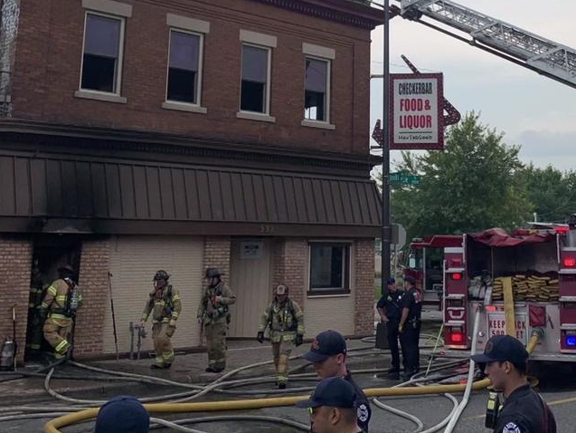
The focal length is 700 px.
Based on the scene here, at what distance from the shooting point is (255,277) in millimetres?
16653

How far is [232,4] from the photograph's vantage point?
16.3 m

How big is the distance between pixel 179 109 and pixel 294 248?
4101 millimetres

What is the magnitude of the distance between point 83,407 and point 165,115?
283 inches

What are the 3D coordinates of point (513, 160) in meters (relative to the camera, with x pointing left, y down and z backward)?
(-11.10, -2.73, -33.66)

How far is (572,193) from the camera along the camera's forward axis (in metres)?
73.2

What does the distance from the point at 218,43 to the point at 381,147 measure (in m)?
4.49

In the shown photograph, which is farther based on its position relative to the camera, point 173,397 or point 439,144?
point 439,144

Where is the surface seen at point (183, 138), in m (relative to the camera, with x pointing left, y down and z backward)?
(2.21, -1.67, -15.18)

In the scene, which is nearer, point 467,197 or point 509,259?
point 509,259

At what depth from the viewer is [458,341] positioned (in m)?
11.8

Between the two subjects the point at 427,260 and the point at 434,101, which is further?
the point at 427,260

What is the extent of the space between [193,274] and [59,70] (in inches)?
195

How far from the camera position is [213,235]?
15361 millimetres

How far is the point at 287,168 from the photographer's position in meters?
16.7

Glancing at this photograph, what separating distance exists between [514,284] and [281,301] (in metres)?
3.91

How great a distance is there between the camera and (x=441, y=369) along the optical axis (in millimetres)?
12697

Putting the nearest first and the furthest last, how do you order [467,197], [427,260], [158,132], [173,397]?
[173,397], [158,132], [427,260], [467,197]

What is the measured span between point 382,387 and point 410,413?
195cm

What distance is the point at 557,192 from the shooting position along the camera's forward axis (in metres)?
72.0

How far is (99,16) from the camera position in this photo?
49.1 ft

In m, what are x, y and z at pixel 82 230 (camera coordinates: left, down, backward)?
(3.81, 0.25, -13.62)

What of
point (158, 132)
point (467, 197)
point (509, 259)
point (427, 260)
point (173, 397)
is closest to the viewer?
point (173, 397)
